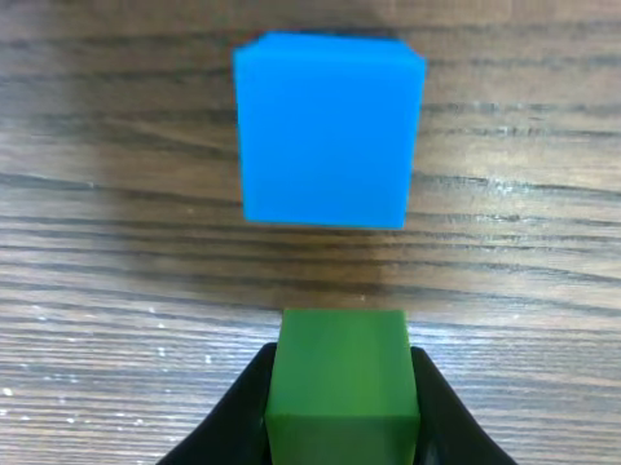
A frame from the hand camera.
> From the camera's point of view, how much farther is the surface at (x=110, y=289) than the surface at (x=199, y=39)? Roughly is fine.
Close to 31 mm.
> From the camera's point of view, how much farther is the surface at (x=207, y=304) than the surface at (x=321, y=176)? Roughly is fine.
Close to 49 mm.
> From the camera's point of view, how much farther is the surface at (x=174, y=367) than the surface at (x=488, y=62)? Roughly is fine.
Close to 46 mm.
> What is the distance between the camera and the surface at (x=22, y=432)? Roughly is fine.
It's 144 mm away.
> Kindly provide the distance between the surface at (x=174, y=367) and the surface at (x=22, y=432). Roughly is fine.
About 63 mm, straight-line.
